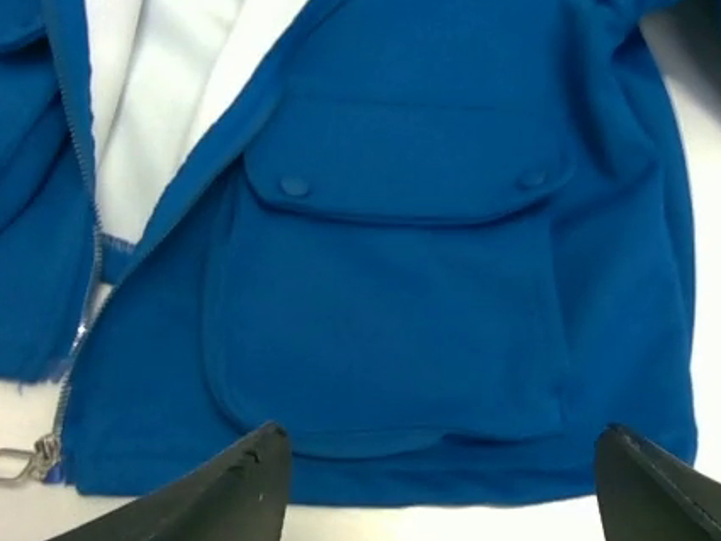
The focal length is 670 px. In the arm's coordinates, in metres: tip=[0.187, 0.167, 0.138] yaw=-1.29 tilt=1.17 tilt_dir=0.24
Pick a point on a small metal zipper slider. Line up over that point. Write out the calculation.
Small metal zipper slider: pixel (39, 460)
Where the gripper would land: (414, 498)
Offset right in the picture: about -0.156 m
Offset up in the picture: about 0.016 m
Picture right, in the arm's axes = (cos(yaw), sin(yaw)) = (cos(-1.29), sin(-1.29)) = (0.277, -0.961)
Picture up, in the arm's axes = (-sin(yaw), cos(yaw)) = (0.961, 0.277)
Move = offset right * picture right + offset up * picture up = -0.156 * (0.277, -0.961) + 0.016 * (0.961, 0.277) = (-0.028, 0.154) m
Goal = tip + move = (0.187, 0.167) + (-0.028, 0.154) = (0.159, 0.321) m
Length of the move = sqrt((-0.028)^2 + 0.154^2) = 0.157 m
Lined up before moving (within 0.02 m)? 0.157 >= 0.02, so no
